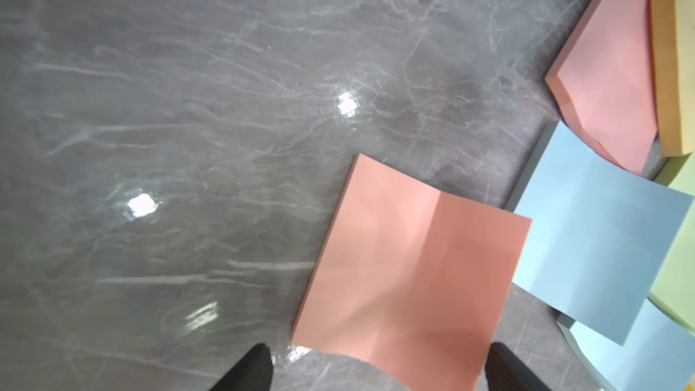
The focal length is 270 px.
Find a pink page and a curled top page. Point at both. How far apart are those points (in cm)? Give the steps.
Pink page: pixel (409, 284), depth ≈ 11.9 cm
Curled top page: pixel (607, 217), depth ≈ 14.0 cm
Difference across the image ≈ 10.7 cm
Depth difference = 14.0 - 11.9 = 2.1 cm
Distance = √(difference across the image² + depth difference²) = √(10.7² + 2.1²) = 10.9 cm
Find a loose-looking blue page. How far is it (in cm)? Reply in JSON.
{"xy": [645, 371], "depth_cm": 15.8}
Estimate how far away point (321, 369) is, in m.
0.122
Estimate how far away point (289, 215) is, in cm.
11.0
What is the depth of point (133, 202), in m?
0.094
